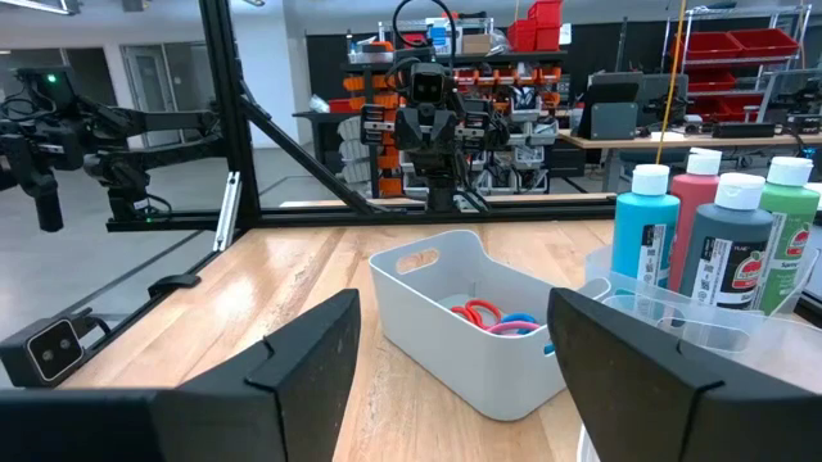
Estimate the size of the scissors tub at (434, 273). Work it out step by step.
True size: about 20.4 cm
Edges: (392, 250), (563, 387)
Apparent size = sqrt((563 - 392)^2 + (387 - 250)^2) = 219 px
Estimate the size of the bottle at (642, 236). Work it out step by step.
True size: about 9.8 cm
Edges: (636, 277), (654, 164)
Apparent size = sqrt((654 - 636)^2 + (277 - 164)^2) = 114 px
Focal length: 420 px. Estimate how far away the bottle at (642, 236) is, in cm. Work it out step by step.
Depth = focal length * true size / apparent size = 420 * 9.8 / 114 = 36.1 cm
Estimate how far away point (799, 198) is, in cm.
34.8
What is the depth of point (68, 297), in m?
2.456
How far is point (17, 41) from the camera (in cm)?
460.2
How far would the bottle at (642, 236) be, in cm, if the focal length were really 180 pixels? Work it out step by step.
Depth = focal length * true size / apparent size = 180 * 9.8 / 114 = 15.5 cm
